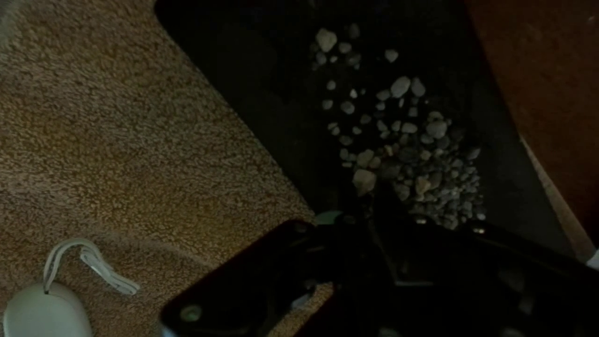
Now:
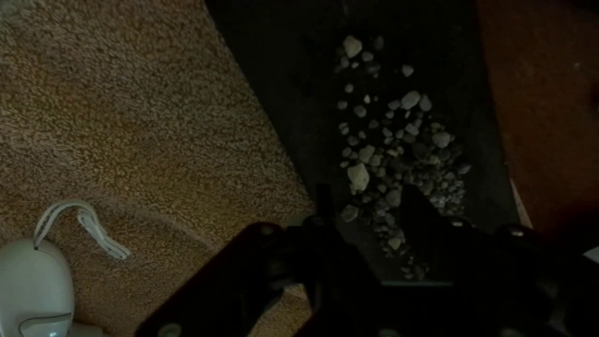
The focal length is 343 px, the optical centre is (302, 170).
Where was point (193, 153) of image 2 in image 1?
[188, 176]
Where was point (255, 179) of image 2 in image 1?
[255, 194]
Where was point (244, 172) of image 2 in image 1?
[243, 188]
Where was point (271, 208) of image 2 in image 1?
[276, 223]
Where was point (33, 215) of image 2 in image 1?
[41, 259]
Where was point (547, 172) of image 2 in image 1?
[577, 145]
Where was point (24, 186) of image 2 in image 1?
[29, 231]
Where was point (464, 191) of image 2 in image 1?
[479, 178]
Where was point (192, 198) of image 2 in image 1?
[193, 223]
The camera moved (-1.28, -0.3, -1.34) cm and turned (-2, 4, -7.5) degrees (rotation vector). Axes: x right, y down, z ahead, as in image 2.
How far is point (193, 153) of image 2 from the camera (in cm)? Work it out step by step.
Match in image 1: (188, 176)
Lens distortion: small
Corrected for the turn = (188, 176) rotated by (2, -4, 7.5) degrees = (162, 147)
Parallax in x = 162 - 193 = -31 px
Pixels from centre = 162 - 302 = -140 px
Depth = (focal length × move right - pixels from centre × move ahead) / parallax = (343 × (-1.28) - (-140) × (-1.34)) / (-31) = (-439.04 - 187.6) / (-31) = -626.64 / (-31) = 20.2 cm
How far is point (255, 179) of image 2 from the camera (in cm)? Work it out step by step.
Match in image 1: (255, 194)
Lens distortion: small
Corrected for the turn = (255, 194) rotated by (2, -4, 7.5) degrees = (228, 174)
Parallax in x = 228 - 255 = -27 px
Pixels from centre = 228 - 302 = -74 px
Depth = (focal length × move right - pixels from centre × move ahead) / parallax = (343 × (-1.28) - (-74) × (-1.34)) / (-27) = (-439.04 - 99.16) / (-27) = -538.2 / (-27) = 19.9 cm
